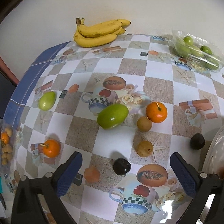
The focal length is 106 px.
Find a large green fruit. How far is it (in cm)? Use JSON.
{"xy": [112, 114], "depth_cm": 16.6}
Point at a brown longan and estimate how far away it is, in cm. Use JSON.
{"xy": [145, 148], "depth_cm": 15.2}
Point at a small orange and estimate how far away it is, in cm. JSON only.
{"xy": [51, 148], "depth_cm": 15.8}
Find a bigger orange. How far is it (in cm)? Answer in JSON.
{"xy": [156, 112], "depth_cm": 16.4}
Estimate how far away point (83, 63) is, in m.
0.27
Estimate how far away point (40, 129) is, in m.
0.20
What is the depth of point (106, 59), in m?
0.26
